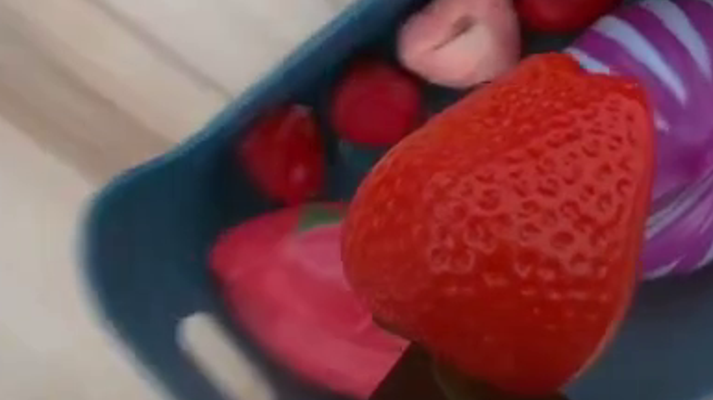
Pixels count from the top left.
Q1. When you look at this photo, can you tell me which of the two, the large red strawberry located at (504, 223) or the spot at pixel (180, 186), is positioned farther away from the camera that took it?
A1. spot at pixel (180, 186)

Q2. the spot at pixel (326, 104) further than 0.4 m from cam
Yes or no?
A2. No.

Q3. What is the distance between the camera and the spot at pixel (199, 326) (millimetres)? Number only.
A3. 206

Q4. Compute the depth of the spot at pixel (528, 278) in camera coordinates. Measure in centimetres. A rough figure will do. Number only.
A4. 7

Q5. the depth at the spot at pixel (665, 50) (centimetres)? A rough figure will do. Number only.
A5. 12

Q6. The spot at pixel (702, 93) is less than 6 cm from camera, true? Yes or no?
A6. No.

